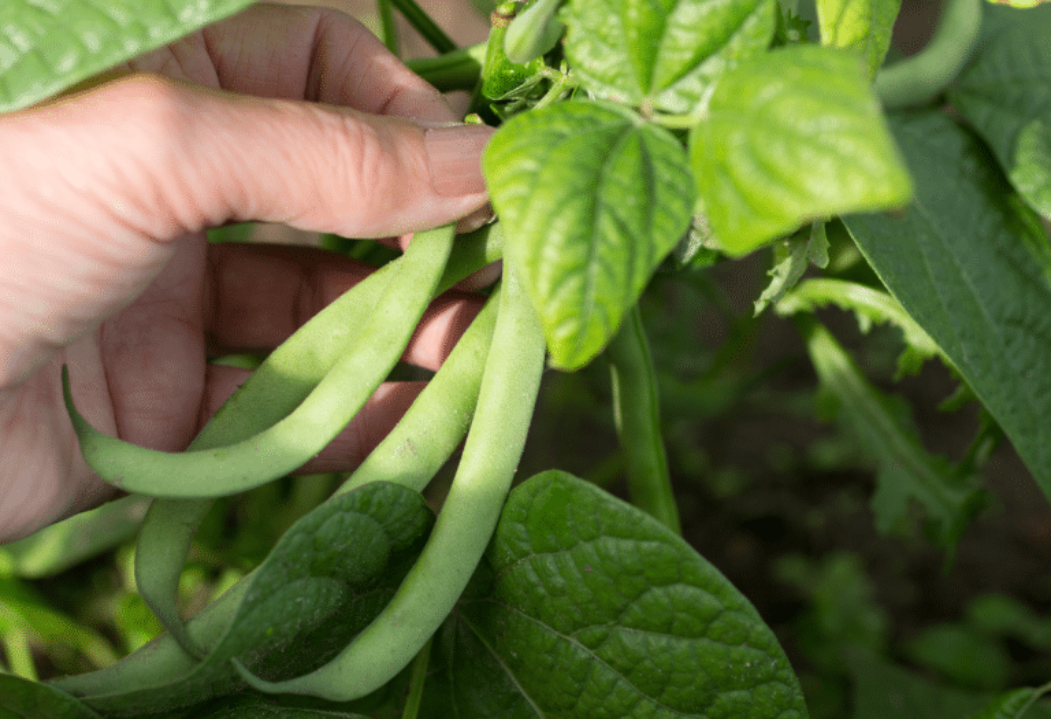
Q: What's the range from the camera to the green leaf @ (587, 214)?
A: 0.165m.
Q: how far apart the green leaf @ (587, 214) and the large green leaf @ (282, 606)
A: 0.094m.
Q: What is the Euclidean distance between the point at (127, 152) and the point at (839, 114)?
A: 0.132m.
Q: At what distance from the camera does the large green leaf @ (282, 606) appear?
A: 0.198m.
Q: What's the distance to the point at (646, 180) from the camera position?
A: 0.172m.
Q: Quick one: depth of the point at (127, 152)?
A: 0.203m.
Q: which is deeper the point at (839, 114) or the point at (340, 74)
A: The point at (340, 74).
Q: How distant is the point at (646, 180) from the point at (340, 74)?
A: 0.140m.
